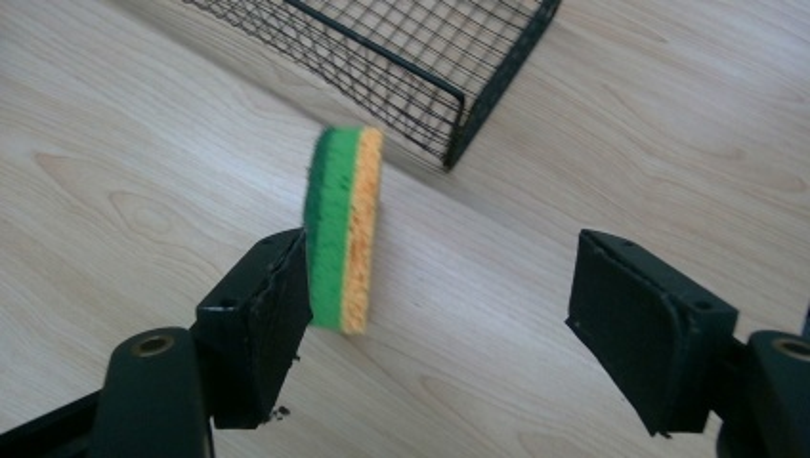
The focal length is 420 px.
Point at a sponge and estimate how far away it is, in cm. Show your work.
Location: (344, 229)
Edge pixels: (329, 327), (348, 129)
Size in pixels = √((348 − 329)² + (327 − 129)²) = 199 px
Physical size ≈ 7.4 cm
Distance = focal length × physical size / size in pixels = 420 × 7.4 / 199 = 15.6 cm
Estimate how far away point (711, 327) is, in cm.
6.5
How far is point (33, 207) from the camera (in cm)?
25.0
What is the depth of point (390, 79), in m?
0.278
